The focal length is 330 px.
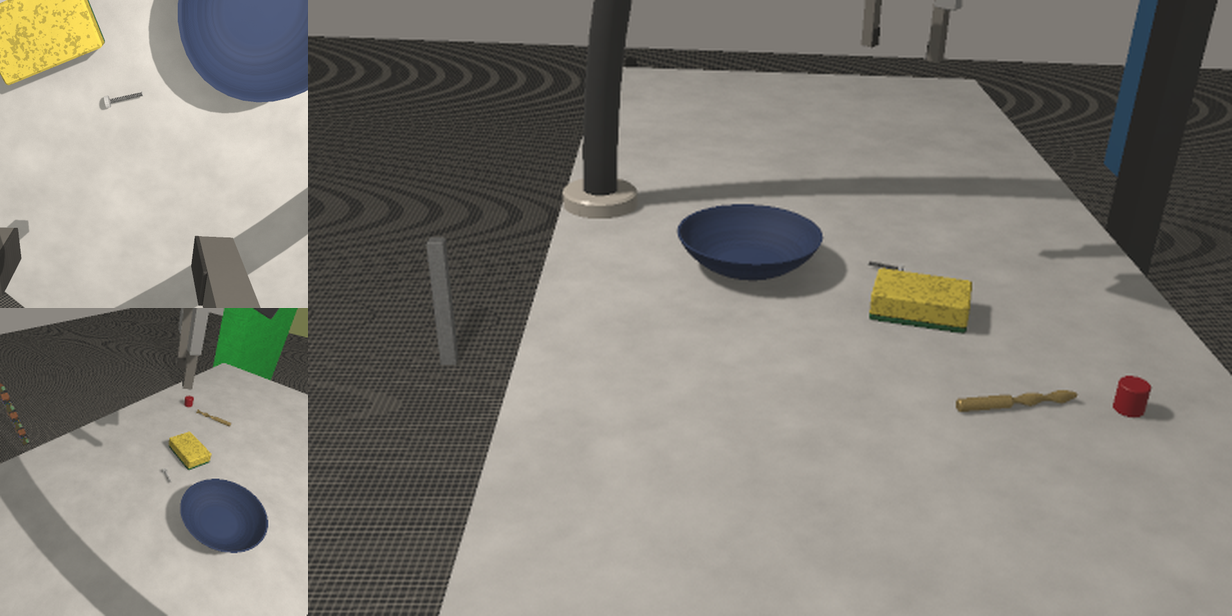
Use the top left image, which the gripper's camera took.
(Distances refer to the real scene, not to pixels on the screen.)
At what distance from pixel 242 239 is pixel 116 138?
0.675 feet

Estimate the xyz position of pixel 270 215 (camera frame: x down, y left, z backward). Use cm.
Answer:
(7.5, -14.0, -41.1)

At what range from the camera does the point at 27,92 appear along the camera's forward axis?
13.24 inches

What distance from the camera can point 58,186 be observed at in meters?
0.383

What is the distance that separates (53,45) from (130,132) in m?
0.118

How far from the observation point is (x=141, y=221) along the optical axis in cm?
40.8

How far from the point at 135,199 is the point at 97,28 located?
194mm

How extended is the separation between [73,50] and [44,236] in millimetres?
237

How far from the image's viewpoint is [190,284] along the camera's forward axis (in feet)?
1.488

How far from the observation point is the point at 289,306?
47.7cm

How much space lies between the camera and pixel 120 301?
464 mm

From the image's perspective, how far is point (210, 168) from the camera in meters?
0.381

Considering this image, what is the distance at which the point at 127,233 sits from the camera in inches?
16.33

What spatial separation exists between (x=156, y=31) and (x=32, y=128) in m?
0.163

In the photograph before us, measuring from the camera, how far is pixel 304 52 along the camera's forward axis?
0.317m

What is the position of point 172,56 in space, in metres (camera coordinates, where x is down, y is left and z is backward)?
(-0.095, -0.018, -0.328)

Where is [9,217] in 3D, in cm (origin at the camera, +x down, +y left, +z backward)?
(7.7, 17.5, -39.9)
